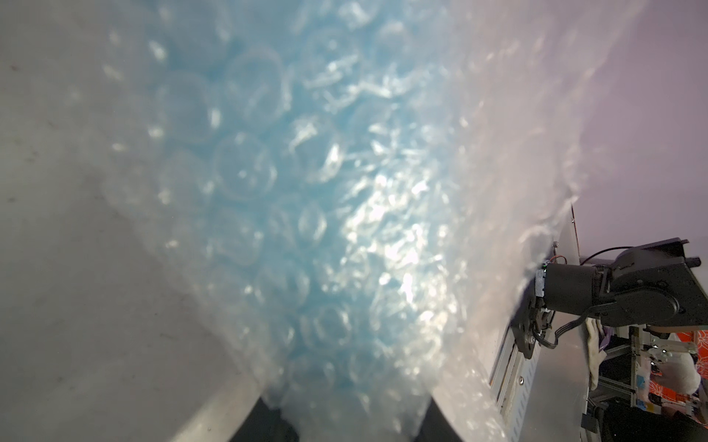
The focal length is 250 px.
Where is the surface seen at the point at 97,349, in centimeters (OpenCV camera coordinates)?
(-7.8, 3.8, 7.5)

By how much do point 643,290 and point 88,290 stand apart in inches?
17.37

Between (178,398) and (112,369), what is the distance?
0.02 m

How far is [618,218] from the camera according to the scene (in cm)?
55.2

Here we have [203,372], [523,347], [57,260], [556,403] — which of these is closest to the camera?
[57,260]

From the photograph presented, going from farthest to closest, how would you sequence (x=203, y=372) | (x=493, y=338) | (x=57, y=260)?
(x=493, y=338), (x=203, y=372), (x=57, y=260)

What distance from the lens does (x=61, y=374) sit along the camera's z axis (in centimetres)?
7.1

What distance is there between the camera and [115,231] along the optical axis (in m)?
0.08

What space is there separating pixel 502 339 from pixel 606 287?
142 millimetres

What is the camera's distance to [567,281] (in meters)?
0.33

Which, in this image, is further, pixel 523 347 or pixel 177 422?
pixel 523 347

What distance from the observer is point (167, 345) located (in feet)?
0.28

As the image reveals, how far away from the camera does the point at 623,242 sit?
22.73 inches

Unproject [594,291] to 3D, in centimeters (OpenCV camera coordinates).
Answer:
(30.1, 8.5, 30.4)

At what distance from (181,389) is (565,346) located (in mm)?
656

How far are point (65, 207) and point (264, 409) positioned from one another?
78 mm

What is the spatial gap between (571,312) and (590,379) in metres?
0.58

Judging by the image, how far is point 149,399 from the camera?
0.08 metres

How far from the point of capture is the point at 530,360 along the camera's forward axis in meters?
0.35

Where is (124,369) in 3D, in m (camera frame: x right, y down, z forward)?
(-0.073, 0.046, 0.079)

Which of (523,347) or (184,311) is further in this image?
(523,347)

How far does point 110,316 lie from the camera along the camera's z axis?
0.08m

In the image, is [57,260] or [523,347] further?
[523,347]
